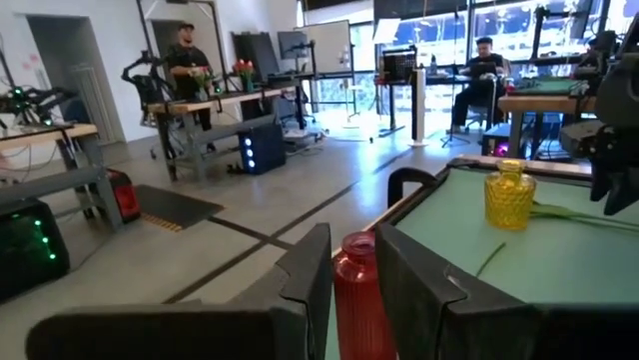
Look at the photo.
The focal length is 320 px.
**What's the planar correction from the current tool axis to the red vase? Tell me briefly.**
Needs 23 mm to the right and 147 mm down to point at the red vase.

**how far ahead along the gripper direction is the red vase
Tell me briefly.**
104 mm more.

